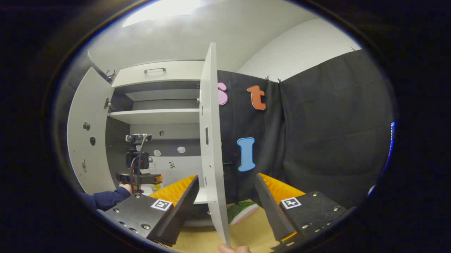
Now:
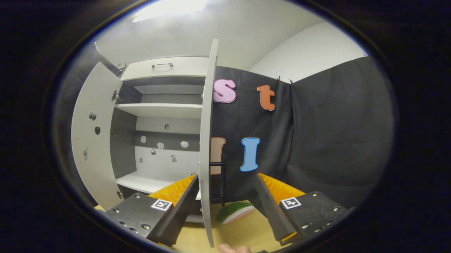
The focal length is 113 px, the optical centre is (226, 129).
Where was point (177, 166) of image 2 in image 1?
[176, 172]
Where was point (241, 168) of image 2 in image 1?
[240, 169]
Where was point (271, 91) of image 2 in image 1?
[261, 91]
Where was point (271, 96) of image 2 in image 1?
[261, 96]
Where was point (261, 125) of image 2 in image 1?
[254, 125]
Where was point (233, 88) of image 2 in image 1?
[224, 90]
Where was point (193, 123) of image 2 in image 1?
[188, 127]
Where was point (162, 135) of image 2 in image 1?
[157, 142]
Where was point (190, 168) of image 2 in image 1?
[190, 173]
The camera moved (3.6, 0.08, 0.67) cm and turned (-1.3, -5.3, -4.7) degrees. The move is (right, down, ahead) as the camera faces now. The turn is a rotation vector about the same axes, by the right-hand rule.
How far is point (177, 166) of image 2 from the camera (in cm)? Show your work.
Match in image 1: (176, 172)
Lens distortion: too large to triangulate
Depth by eye: about 65.6 cm
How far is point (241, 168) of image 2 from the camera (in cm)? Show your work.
Match in image 1: (240, 169)
Lens distortion: too large to triangulate
Depth by eye: about 84.1 cm
